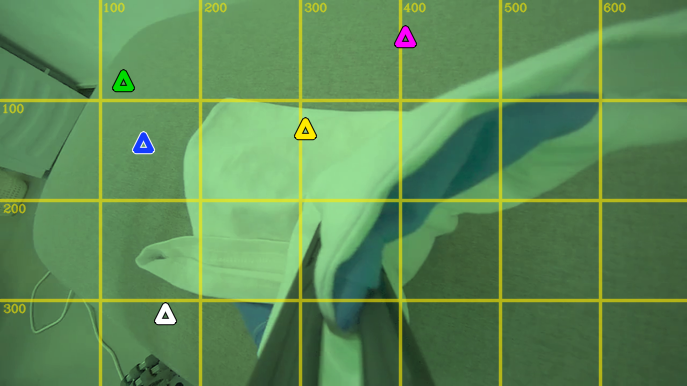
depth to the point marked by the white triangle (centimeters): 25
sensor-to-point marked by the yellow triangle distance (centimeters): 22
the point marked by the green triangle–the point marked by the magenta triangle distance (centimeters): 48
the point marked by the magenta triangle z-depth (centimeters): 25
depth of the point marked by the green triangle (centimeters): 44
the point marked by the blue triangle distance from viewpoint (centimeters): 34
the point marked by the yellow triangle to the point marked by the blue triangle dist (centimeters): 26
